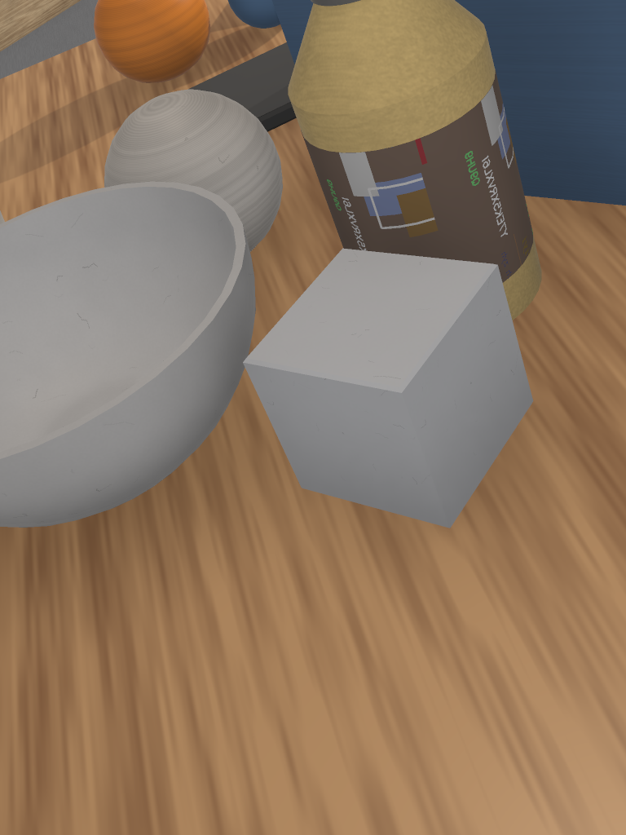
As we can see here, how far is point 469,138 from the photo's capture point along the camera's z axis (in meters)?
0.31

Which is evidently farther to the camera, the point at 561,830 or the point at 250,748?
the point at 250,748

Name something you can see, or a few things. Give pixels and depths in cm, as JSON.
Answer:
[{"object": "cube", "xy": [394, 382], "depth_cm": 26.7}]

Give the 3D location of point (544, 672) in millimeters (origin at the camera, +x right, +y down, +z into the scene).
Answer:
(53, 58, 254)

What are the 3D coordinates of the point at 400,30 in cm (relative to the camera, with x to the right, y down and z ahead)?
(2.3, -10.3, 29.8)

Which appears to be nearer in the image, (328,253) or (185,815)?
(185,815)

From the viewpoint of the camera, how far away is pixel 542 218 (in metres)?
0.39

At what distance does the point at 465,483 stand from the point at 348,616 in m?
0.05

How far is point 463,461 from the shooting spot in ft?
0.96

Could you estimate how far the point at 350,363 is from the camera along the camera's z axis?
0.911ft

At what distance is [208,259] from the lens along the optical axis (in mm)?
373

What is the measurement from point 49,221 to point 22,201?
6.42 inches

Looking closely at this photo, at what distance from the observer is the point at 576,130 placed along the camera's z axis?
36.9 centimetres

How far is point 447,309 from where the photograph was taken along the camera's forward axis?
0.28m

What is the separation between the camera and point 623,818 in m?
0.22

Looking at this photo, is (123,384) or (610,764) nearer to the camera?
(610,764)

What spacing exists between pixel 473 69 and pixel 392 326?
79 mm

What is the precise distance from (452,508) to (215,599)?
0.07m
